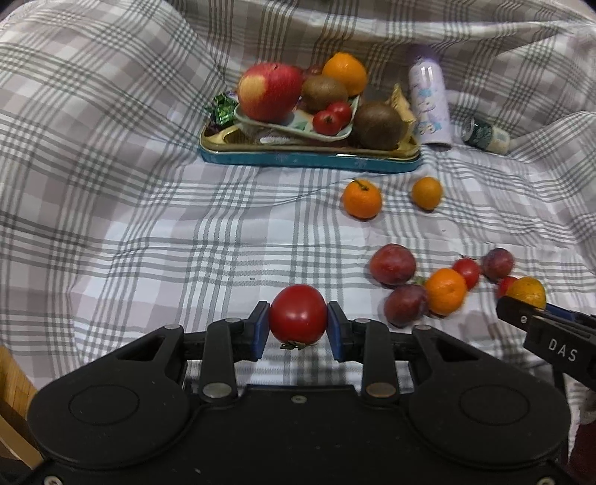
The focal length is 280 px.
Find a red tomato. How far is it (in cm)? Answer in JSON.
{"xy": [297, 314], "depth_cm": 13.6}
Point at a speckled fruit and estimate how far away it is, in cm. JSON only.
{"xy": [529, 293], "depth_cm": 15.6}
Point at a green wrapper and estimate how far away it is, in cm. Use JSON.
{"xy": [222, 108], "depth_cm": 36.8}
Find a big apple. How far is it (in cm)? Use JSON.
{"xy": [269, 90], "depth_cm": 27.2}
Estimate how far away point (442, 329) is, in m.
0.225
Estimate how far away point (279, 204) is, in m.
0.298
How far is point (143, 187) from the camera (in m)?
0.306
